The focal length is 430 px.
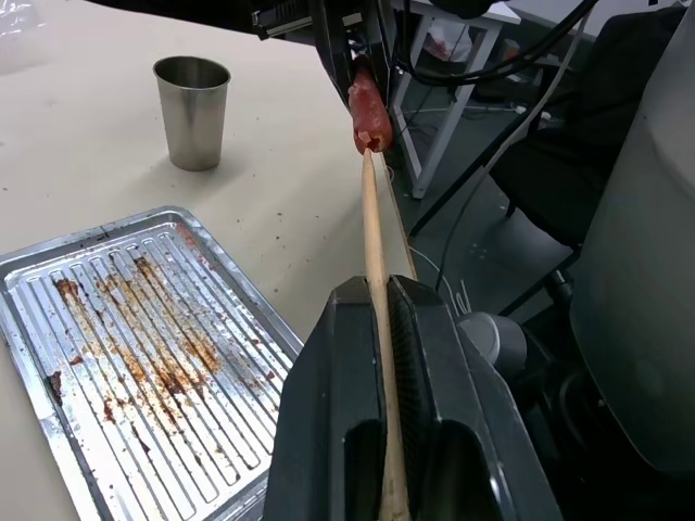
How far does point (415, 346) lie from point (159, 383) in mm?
207

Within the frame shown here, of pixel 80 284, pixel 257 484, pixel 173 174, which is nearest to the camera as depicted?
pixel 257 484

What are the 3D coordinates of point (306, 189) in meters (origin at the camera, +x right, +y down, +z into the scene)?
(-0.036, -0.065, 0.387)

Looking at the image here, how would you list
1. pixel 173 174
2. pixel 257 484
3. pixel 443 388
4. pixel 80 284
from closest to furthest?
pixel 443 388
pixel 257 484
pixel 80 284
pixel 173 174

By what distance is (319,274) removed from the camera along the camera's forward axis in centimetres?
31.4

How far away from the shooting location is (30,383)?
0.22m

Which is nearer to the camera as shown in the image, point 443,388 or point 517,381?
point 443,388

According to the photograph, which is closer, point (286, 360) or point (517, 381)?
point (286, 360)

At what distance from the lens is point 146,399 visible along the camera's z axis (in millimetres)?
226

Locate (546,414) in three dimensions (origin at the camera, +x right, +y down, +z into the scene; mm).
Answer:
(176, 135, 374)

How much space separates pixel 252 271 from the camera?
301mm

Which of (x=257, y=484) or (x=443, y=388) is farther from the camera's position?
(x=257, y=484)

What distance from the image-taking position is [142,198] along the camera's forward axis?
0.34m

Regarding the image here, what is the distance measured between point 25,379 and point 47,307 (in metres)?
0.05

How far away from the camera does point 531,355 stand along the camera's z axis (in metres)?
0.46

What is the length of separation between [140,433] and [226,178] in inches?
8.95

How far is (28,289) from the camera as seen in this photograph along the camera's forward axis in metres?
0.26

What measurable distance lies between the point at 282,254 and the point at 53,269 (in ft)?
0.48

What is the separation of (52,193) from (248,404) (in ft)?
0.74

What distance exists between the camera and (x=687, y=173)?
0.790 ft

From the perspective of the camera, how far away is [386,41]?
211mm

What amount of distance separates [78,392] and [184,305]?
7.4cm

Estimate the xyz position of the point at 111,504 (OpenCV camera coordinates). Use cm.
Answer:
(-10.6, 11.0, 19.1)
